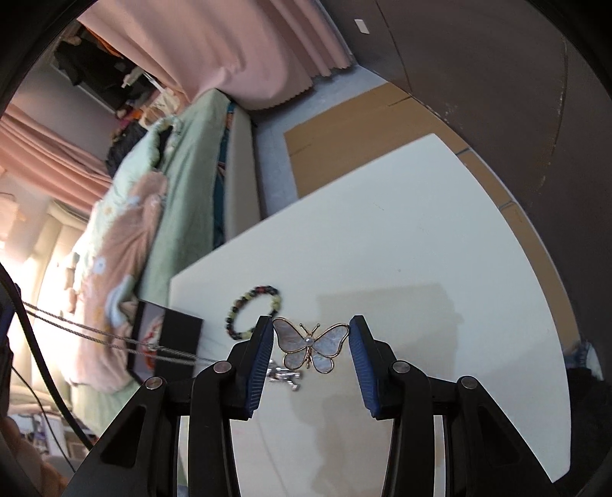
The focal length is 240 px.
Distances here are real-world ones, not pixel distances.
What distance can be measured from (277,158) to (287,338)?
1147 millimetres

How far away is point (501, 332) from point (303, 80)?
5.073ft

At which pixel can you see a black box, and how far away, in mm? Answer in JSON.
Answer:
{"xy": [180, 343], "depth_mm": 244}

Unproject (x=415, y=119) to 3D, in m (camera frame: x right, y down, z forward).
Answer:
(0.438, -0.590, 0.765)

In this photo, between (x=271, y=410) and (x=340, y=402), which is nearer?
(x=340, y=402)

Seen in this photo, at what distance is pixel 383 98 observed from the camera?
903 mm

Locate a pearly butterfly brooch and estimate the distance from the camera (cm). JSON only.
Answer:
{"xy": [290, 336], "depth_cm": 12.0}

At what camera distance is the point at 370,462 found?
0.434 feet

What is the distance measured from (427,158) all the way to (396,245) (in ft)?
0.334

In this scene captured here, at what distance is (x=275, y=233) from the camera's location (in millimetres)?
267

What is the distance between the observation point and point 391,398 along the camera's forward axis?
0.064 metres

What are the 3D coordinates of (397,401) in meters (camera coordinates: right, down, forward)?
(0.028, 0.044, 0.062)

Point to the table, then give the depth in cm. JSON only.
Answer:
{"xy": [420, 248], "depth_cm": 17.7}

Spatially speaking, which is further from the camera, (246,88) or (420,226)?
(246,88)

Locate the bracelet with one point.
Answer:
[268,289]

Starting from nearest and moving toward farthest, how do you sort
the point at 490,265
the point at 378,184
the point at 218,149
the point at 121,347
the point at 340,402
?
the point at 490,265, the point at 340,402, the point at 378,184, the point at 121,347, the point at 218,149

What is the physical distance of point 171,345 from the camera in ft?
0.761

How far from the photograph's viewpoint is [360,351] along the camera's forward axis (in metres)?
0.092

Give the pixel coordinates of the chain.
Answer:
(96, 338)

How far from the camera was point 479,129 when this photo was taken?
19.67 inches

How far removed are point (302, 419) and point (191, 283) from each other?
0.248 metres

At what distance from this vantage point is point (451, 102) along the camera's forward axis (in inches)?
21.74
